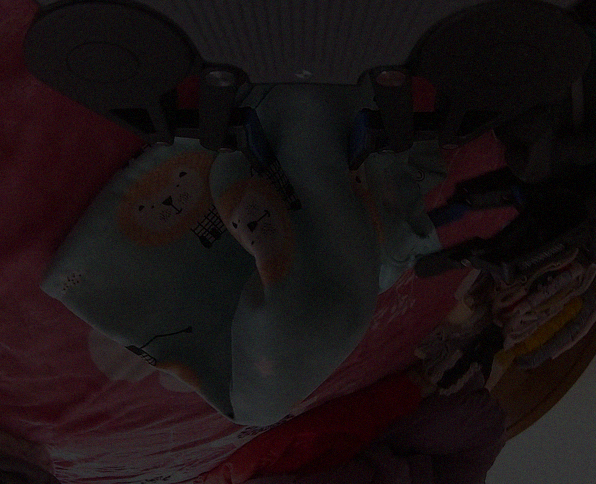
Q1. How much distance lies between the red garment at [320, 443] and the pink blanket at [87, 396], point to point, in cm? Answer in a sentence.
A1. The red garment at [320, 443] and the pink blanket at [87, 396] sit about 49.5 cm from each other.

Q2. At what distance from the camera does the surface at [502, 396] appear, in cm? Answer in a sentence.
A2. The image puts the surface at [502, 396] at a depth of 94.0 cm.

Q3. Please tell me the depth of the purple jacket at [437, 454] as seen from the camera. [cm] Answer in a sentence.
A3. Relative to the camera, the purple jacket at [437, 454] sits at a depth of 60.8 cm.

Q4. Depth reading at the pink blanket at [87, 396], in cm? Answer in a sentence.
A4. The pink blanket at [87, 396] lies at roughly 19.9 cm from the camera.

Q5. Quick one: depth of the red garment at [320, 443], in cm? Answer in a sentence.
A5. In this image, the depth of the red garment at [320, 443] is roughly 51.6 cm.

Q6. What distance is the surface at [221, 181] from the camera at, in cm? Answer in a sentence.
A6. The surface at [221, 181] has a depth from the camera of 12.6 cm.

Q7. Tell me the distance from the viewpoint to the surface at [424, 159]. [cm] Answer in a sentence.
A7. The surface at [424, 159] appears at a camera distance of 19.9 cm.

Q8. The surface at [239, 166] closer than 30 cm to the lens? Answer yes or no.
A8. Yes

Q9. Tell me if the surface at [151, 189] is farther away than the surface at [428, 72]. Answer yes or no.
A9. Yes

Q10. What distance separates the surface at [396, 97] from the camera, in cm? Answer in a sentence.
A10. In this image, the depth of the surface at [396, 97] is roughly 6.2 cm.

